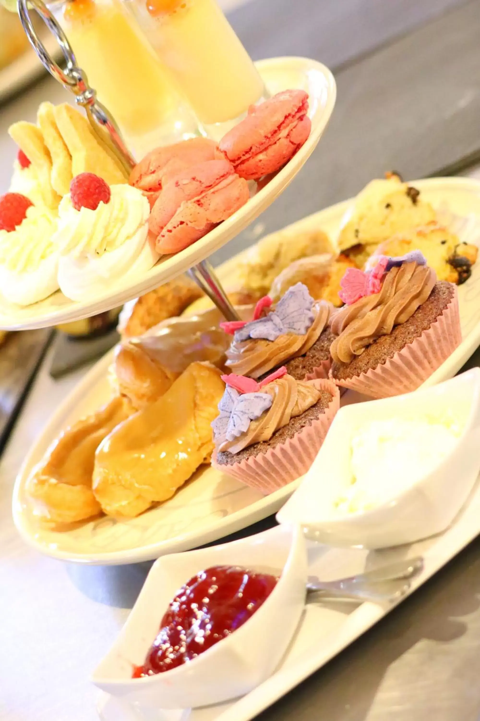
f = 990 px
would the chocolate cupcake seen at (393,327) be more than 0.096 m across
no

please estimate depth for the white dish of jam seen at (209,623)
14.8 in

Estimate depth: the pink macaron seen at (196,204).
17.1 in

